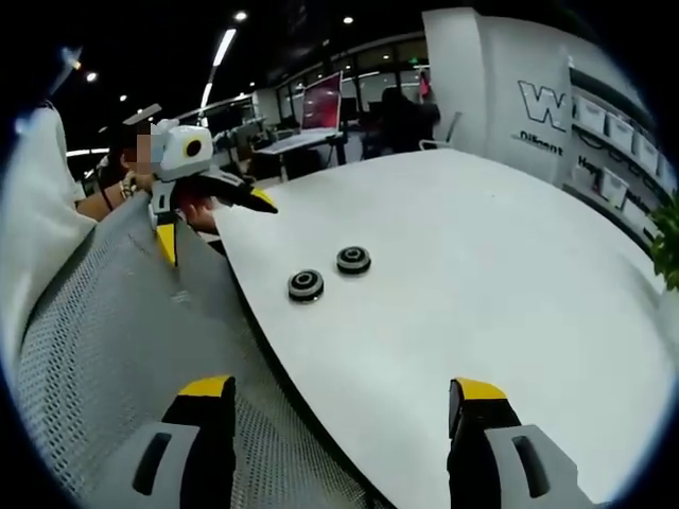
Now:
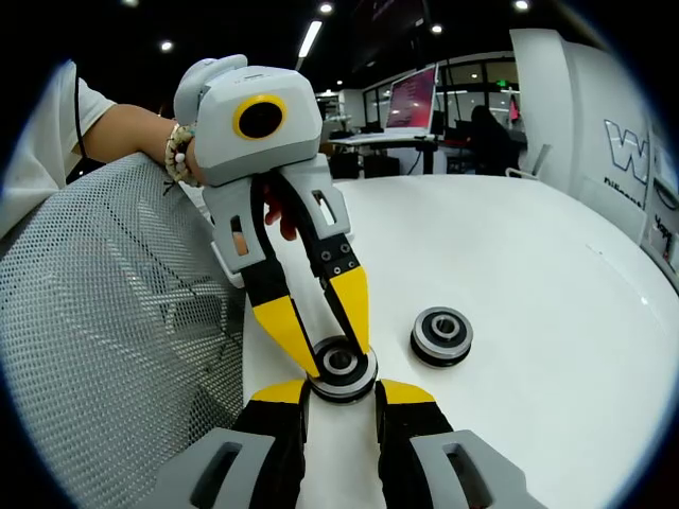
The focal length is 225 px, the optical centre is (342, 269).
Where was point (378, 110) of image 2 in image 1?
[291, 105]
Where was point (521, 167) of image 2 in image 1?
[435, 136]
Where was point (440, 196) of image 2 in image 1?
[351, 182]
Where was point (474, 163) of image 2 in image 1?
[389, 142]
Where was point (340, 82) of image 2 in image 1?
[252, 83]
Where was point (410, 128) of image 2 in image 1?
[322, 129]
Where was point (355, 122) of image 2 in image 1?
[271, 120]
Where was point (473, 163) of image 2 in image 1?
[388, 142]
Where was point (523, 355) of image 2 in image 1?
[409, 263]
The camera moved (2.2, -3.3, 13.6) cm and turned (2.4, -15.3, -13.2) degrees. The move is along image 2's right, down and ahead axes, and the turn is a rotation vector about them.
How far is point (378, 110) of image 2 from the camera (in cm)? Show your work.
In image 1: (291, 105)
Lens distortion: too large to triangulate
Estimated depth ≈ 401.9 cm
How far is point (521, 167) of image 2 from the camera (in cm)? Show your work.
In image 1: (435, 136)
Lens distortion: too large to triangulate
Estimated depth ≈ 146.3 cm
